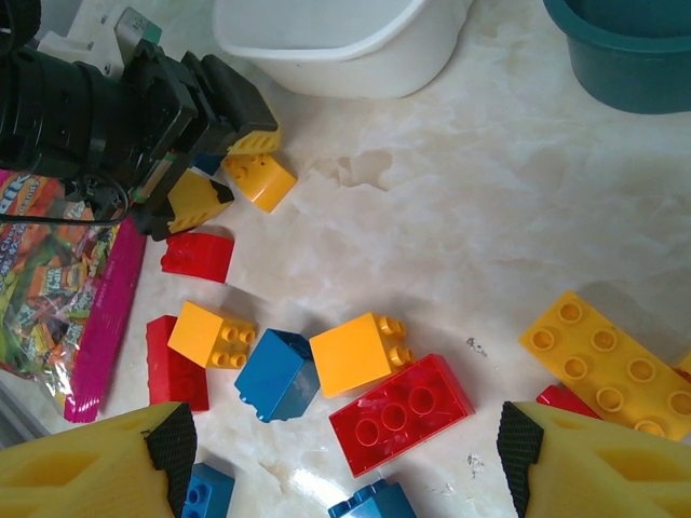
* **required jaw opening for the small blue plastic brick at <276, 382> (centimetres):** 4.2
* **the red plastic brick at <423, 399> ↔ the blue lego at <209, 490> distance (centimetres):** 14.2
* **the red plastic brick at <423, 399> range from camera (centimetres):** 19.7
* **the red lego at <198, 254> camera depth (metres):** 0.299
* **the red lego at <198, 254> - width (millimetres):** 31
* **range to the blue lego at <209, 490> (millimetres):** 245
